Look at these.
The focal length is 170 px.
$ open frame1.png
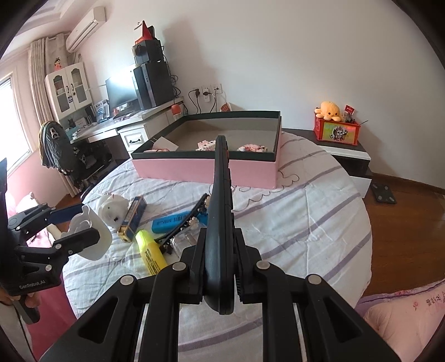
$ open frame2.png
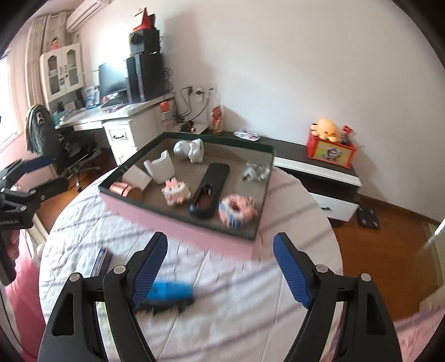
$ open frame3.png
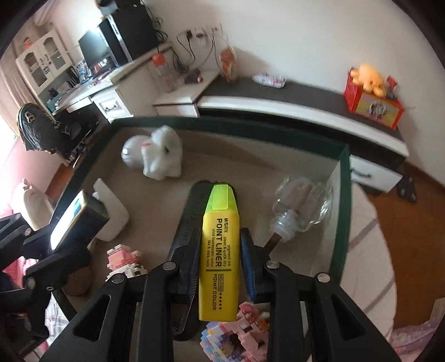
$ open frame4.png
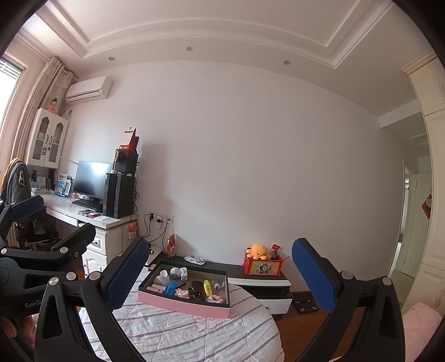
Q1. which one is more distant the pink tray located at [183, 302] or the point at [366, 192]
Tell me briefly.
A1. The more distant is the point at [366, 192].

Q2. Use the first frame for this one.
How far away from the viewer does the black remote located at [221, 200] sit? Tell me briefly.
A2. That's 99 mm.

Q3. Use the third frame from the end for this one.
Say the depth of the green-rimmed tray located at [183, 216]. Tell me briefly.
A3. 209 mm, roughly.

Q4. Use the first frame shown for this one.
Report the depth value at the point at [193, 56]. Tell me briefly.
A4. Close to 1082 mm.

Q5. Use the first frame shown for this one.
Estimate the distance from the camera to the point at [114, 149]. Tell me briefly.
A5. Around 2106 mm.

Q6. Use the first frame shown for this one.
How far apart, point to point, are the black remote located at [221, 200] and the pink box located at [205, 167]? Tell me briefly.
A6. Roughly 178 mm in a straight line.

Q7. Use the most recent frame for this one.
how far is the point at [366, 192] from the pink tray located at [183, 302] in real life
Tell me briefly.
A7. Looks like 2386 mm.

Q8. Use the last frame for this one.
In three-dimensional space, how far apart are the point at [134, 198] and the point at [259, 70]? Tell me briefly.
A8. roughly 2037 mm

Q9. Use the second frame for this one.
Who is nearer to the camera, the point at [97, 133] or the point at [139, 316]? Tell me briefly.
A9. Closer: the point at [139, 316]

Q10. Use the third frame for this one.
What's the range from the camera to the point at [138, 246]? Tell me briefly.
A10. I'd estimate 154 mm.

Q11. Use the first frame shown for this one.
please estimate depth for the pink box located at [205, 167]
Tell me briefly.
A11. Somewhere near 270 mm.

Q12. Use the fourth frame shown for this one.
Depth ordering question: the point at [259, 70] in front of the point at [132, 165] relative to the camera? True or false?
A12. False

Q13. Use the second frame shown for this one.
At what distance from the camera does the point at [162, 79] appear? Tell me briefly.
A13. Looks like 1091 mm.

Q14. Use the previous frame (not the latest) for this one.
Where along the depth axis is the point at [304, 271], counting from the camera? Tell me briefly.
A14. Roughly 115 mm from the viewpoint.

